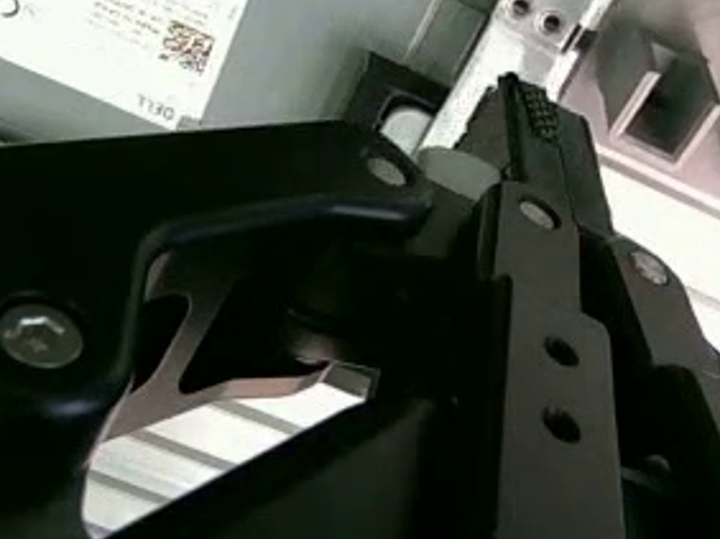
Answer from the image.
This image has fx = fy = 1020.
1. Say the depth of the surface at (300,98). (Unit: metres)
0.221 metres.
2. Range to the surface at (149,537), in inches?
2.8 inches.
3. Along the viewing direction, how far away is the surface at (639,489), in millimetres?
95 millimetres.
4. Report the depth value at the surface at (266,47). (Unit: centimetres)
21.5 centimetres.
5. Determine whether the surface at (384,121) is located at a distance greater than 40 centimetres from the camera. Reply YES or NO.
NO.
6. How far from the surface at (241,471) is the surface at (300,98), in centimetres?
14.9 centimetres.
